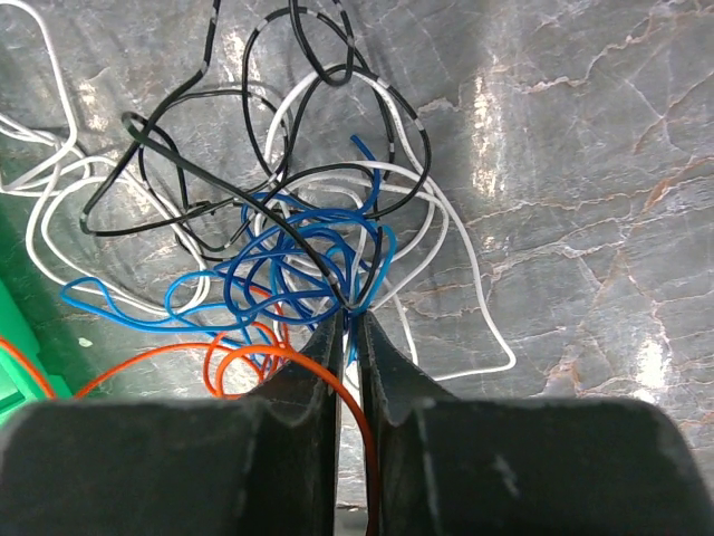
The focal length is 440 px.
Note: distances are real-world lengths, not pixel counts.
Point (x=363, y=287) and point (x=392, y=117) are 5.8 cm apart.
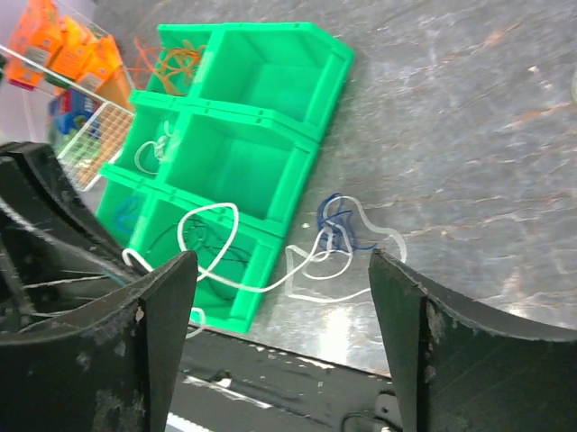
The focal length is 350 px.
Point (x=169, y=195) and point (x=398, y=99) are 30.5 cm apart.
